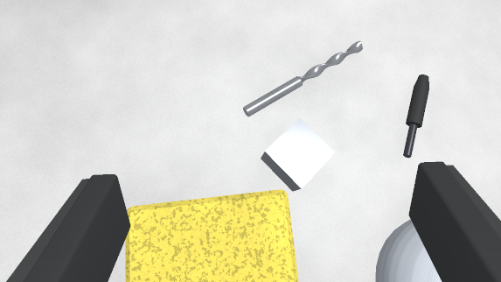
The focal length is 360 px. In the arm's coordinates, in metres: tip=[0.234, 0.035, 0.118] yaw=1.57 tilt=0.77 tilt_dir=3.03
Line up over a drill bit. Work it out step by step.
Drill bit: at (298, 81)
Going straight down, the gripper lands at: (255, 200)
Offset right in the image ≈ 0.026 m
Offset up in the image ≈ 0.061 m
Image right, in the arm's axes = (cos(yaw), sin(yaw)) = (cos(1.57), sin(1.57)) = (0.001, 1.000)
Image up, in the arm's axes = (-sin(yaw), cos(yaw)) = (-1.000, 0.001)
Move = offset right × image right + offset up × image up = 0.026 × (0.001, 1.000) + 0.061 × (-1.000, 0.001) = (-0.061, 0.026) m
Goal = tip + move = (0.234, 0.035) + (-0.061, 0.026) = (0.173, 0.061) m
Length of the move = √((-0.061)² + 0.026²) = 0.066 m
Lined up already (within 0.02 m)? 0.066 ≥ 0.02, so no
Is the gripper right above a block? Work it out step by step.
Block: at (297, 155)
Going straight down, the gripper lands at: (255, 200)
Offset right in the image ≈ 0.020 m
Offset up in the image ≈ 0.020 m
Image right, in the arm's axes = (cos(yaw), sin(yaw)) = (cos(1.57), sin(1.57)) = (0.001, 1.000)
Image up, in the arm's axes = (-sin(yaw), cos(yaw)) = (-1.000, 0.001)
Move = offset right × image right + offset up × image up = 0.020 × (0.001, 1.000) + 0.020 × (-1.000, 0.001) = (-0.020, 0.020) m
Goal = tip + move = (0.234, 0.035) + (-0.020, 0.020) = (0.214, 0.055) m
Length of the move = √((-0.020)² + 0.020²) = 0.028 m
Lined up (within 0.02 m)? 0.028 ≥ 0.02, so no
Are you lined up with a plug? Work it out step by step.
Plug: at (416, 111)
Going straight down, the gripper lands at: (255, 200)
Offset right in the image ≈ 0.088 m
Offset up in the image ≈ 0.043 m
Image right, in the arm's axes = (cos(yaw), sin(yaw)) = (cos(1.57), sin(1.57)) = (0.001, 1.000)
Image up, in the arm's axes = (-sin(yaw), cos(yaw)) = (-1.000, 0.001)
Move = offset right × image right + offset up × image up = 0.088 × (0.001, 1.000) + 0.043 × (-1.000, 0.001) = (-0.043, 0.088) m
Goal = tip + move = (0.234, 0.035) + (-0.043, 0.088) = (0.191, 0.123) m
Length of the move = √((-0.043)² + 0.088²) = 0.098 m
Lined up (within 0.02 m)? 0.098 ≥ 0.02, so no
